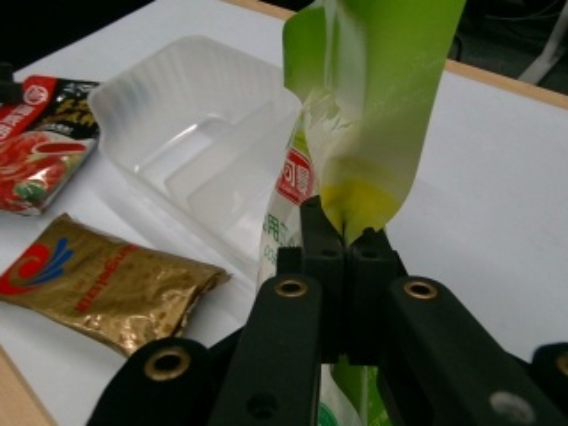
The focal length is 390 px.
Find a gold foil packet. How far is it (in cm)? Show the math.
Position in the image: (116, 288)
Endpoints: (88, 333), (120, 239)
Apparent size = √((120 − 88)² + (333 − 239)²) = 99 px
Real size ≈ 7.7 cm
Depth = focal length × real size ÷ apparent size = 390 × 7.7 ÷ 99 = 30.3 cm
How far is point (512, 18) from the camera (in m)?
1.718
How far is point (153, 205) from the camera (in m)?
0.367
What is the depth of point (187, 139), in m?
0.420
